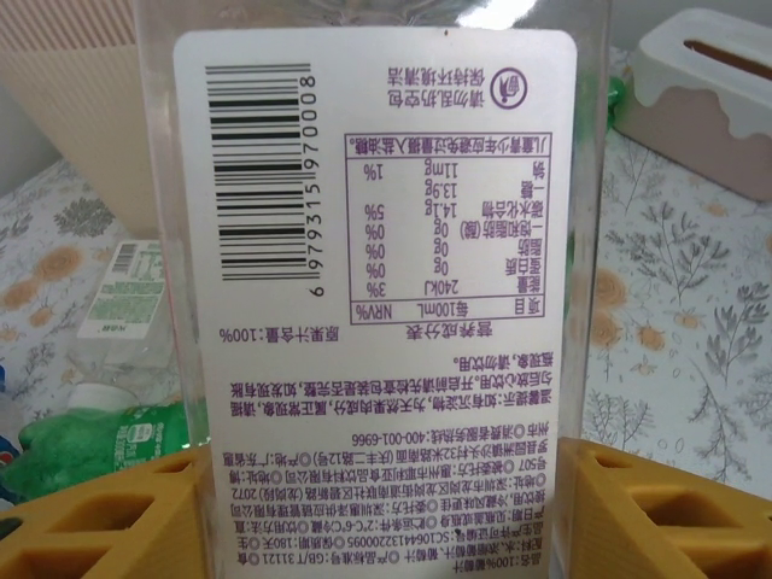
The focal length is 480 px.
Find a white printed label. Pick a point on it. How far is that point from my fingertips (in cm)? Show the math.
Where the fingertips would meet: pixel (390, 466), depth ~ 9.3 cm
White printed label: pixel (379, 171), depth ~ 6.0 cm
Forward = object depth - fingertip depth = 6.0 - 9.3 = -3.3 cm
Right of the fingertips ~ -0.2 cm
Down from the fingertips ~ -5.0 cm
Total distance = sqrt(forward**2 + right**2 + down**2) = sqrt((-3.3)**2 + (-0.2)**2 + (-5.0)**2) = 6.0 cm
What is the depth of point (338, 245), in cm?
6.2
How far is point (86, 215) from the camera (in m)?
0.47
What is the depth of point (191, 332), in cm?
6.4
